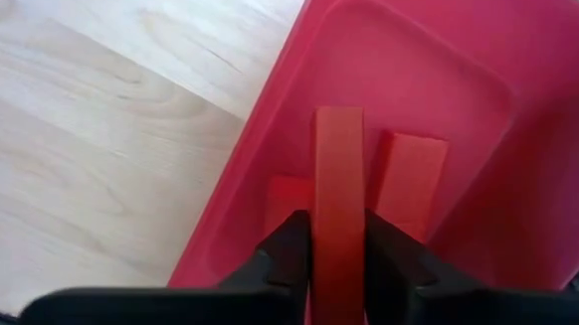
Q: How far off is the red tray near <279, 155> from whoever took this picture? Round it.
A: 0.16 m
Q: distance from camera to point <326, 160>? Round it.
A: 0.08 m
Q: How far away does the red block near <337, 174> sit from the point where this was shot? Round it.
A: 0.08 m
Q: What's the camera depth reading for point <327, 120>? Round it.
A: 0.08 m
Q: Which is further into the scene, point <341, 191> or point <180, 209>?
A: Point <180, 209>
Q: is point <304, 183> behind point <561, 237> depth-wise
(Y/N)
A: Y
Q: Estimate how far from the lens point <542, 182> is. Round it.
A: 0.13 m
Q: Measure how far the red tray near <279, 155> and the red block near <337, 174> are from each other. Round it.
A: 0.08 m
